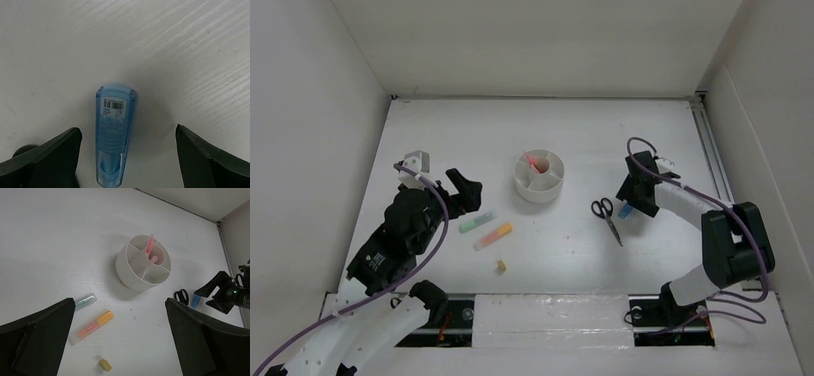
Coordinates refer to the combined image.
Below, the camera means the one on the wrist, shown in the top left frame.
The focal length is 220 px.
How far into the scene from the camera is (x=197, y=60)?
0.140 m

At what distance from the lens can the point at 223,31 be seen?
0.437ft

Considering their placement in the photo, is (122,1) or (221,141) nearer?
(122,1)

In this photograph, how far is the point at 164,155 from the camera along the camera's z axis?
0.539 ft

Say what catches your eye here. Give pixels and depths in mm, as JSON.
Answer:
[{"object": "blue highlighter", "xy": [112, 137], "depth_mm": 150}]

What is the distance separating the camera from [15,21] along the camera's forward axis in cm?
14.4

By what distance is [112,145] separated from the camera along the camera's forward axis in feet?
0.498

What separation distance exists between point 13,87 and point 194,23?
0.434ft

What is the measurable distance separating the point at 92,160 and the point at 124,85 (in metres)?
0.068

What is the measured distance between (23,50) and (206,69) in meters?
0.125

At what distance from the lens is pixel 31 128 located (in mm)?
167

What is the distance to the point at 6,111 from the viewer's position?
0.541 ft

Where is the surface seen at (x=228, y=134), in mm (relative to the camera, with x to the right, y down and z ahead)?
(77, 30, 154)

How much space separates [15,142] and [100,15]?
0.119 m

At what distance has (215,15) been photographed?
5.16 inches

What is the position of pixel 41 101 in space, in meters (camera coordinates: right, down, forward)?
(-0.061, 0.005, 0.160)

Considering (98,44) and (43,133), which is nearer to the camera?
(98,44)
